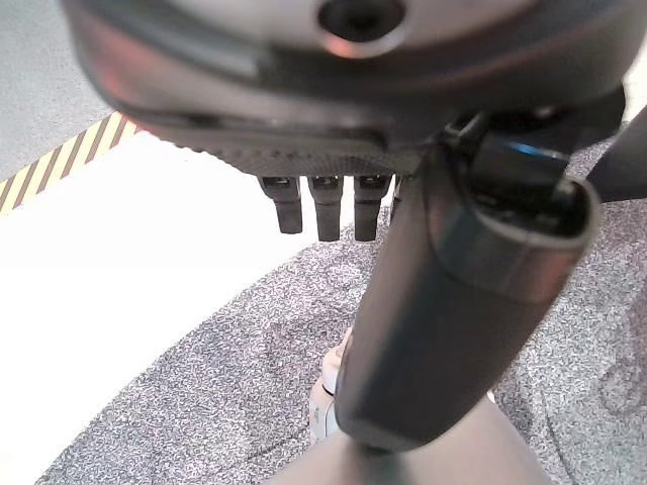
| the point at (158,365) distance from lens | 50.6 cm |
| more distant: the point at (74,29) or the point at (569,317) | the point at (569,317) |
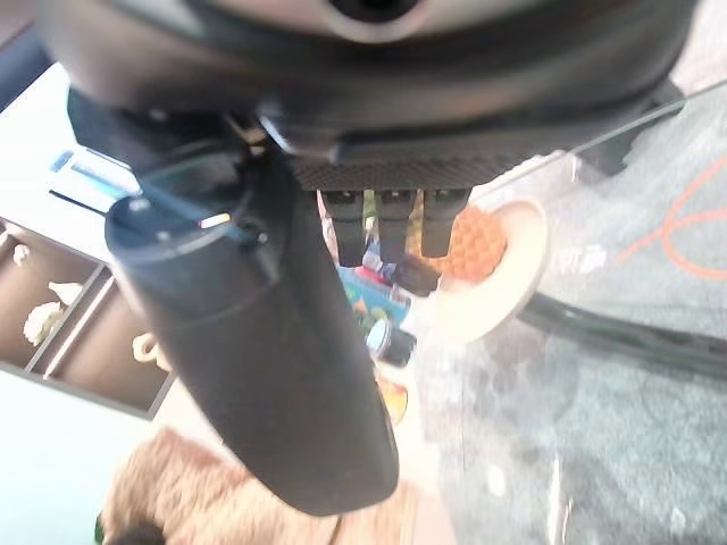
| the point at (283,501) distance from lens | 8.7 cm |
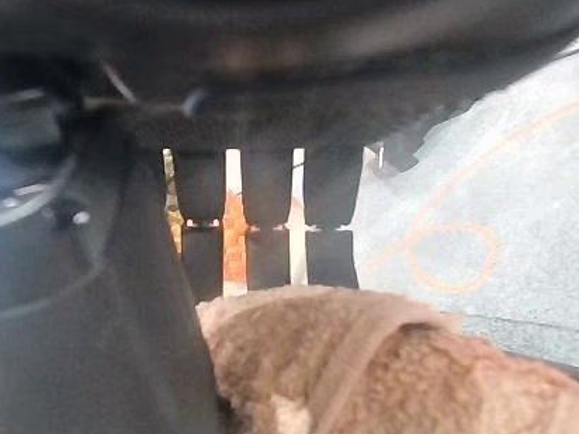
| the point at (212,114) distance from lens | 6.0 cm |
